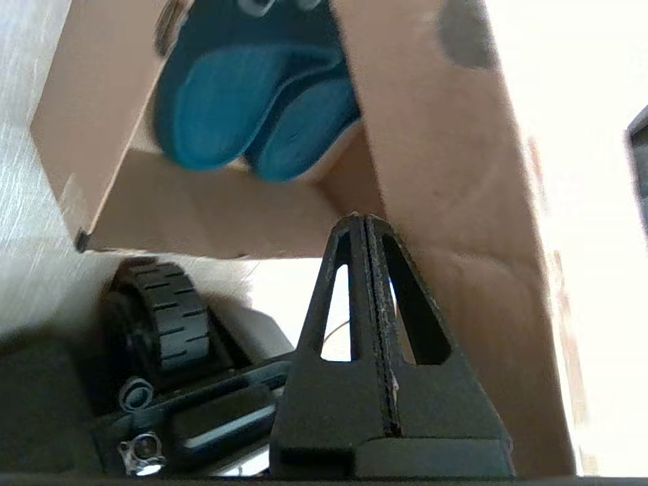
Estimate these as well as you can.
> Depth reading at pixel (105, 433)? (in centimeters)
33.6 centimeters.
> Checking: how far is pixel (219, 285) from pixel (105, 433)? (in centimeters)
29.1 centimeters.
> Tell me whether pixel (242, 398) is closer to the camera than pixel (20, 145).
No.
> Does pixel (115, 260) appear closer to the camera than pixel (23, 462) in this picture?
No.
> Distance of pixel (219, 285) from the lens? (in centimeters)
61.2 centimeters.
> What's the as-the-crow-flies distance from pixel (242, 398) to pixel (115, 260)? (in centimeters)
19.2 centimeters.
